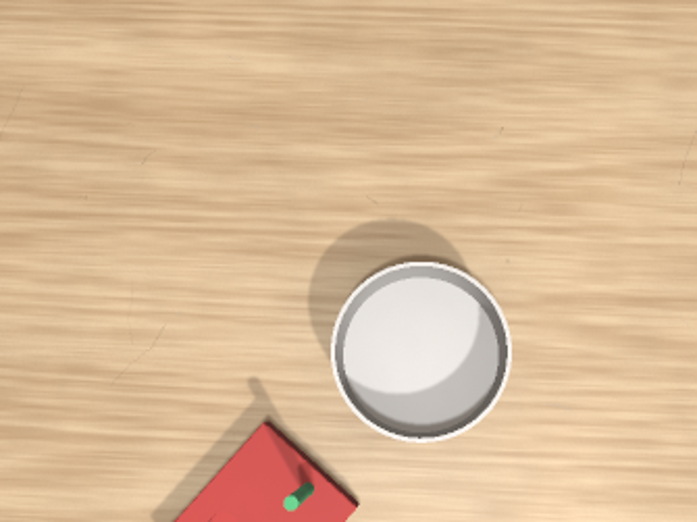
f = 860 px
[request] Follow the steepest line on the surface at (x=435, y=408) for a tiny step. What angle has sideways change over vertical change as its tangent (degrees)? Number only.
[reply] 90
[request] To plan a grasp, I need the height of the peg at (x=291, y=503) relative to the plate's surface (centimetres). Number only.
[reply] 4.7
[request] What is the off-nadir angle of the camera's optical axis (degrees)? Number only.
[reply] 10
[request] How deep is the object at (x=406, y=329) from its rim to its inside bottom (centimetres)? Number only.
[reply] 2.5
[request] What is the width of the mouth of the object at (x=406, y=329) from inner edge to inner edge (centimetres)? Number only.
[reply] 6.6
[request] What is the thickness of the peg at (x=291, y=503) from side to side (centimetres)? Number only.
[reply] 0.5
